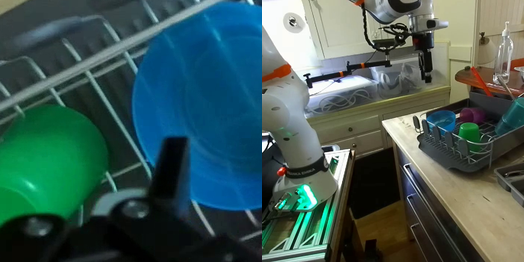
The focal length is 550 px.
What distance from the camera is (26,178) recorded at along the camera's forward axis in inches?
13.46

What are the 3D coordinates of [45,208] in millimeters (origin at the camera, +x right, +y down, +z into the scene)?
(-49, 46, 348)

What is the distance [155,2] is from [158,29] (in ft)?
0.224

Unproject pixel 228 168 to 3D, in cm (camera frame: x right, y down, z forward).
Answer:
(6.4, 2.5, 35.6)

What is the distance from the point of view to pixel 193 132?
0.366 metres

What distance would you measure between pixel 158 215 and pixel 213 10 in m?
0.225

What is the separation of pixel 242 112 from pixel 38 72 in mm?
144

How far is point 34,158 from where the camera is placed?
354mm

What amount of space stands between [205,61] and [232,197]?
9.2cm

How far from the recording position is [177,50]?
14.04 inches

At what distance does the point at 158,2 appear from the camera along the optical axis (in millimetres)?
351

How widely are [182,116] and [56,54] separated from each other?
9.8 centimetres

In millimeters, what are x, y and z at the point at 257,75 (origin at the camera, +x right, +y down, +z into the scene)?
(83, -36, 352)

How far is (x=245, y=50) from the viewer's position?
1.142 feet

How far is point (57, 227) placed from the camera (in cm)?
11.3

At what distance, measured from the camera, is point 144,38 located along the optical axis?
294mm

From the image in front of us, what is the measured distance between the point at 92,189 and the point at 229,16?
158mm

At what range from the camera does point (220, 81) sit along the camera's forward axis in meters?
0.361
